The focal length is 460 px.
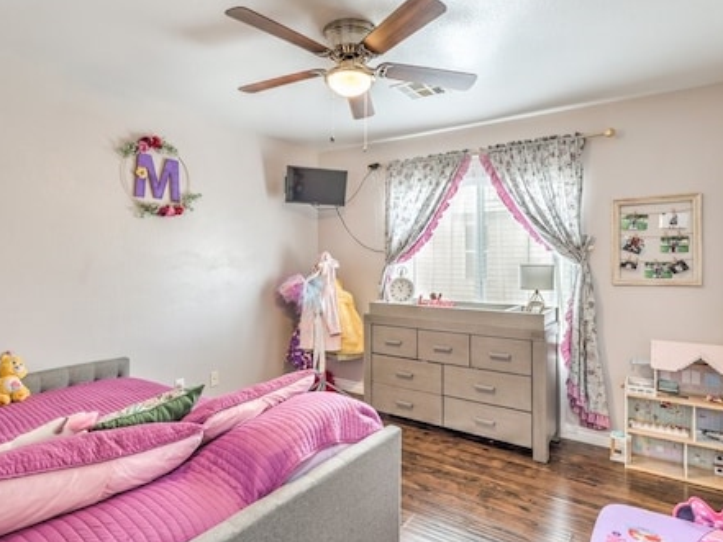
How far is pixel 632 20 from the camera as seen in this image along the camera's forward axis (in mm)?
2131

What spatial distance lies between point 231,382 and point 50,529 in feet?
9.83

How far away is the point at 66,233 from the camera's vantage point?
2.93 m

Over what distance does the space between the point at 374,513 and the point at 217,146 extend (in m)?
3.12

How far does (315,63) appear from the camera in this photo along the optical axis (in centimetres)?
264

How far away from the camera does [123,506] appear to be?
1219 mm

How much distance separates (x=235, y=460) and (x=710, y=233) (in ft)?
10.4

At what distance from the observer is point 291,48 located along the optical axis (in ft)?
7.97

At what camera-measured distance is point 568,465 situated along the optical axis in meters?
3.10

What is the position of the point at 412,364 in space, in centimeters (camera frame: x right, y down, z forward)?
(40, 73, 370)

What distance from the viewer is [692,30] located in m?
2.23

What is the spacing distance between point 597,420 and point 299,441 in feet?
8.90

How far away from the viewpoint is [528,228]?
3.63 meters

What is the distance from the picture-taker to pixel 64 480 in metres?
1.14

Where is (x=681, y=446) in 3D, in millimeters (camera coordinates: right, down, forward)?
(2026, 1101, 2993)

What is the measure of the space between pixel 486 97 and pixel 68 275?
3067 mm

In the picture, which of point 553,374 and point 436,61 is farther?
point 553,374

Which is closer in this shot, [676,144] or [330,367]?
[676,144]

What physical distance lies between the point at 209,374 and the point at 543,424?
2.58 m

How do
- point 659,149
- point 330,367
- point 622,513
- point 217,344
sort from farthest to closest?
point 330,367 → point 217,344 → point 659,149 → point 622,513

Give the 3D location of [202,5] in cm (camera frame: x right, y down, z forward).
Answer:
(-73, -122, 203)

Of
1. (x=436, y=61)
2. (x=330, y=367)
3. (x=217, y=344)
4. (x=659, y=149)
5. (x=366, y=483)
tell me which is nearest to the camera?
(x=366, y=483)

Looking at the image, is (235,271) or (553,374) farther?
(235,271)
